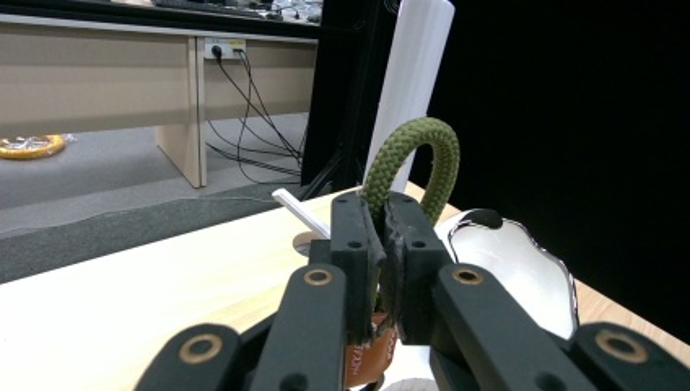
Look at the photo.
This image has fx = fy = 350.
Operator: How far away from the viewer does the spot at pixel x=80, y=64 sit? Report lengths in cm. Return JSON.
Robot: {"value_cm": 117.7}
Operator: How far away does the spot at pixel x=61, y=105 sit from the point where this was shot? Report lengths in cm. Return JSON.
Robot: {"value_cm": 120.0}
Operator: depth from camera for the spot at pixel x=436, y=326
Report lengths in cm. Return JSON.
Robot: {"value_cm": 7.7}
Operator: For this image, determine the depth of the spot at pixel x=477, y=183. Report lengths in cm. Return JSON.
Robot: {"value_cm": 111.1}
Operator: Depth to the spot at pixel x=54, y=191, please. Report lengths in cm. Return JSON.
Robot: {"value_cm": 149.7}
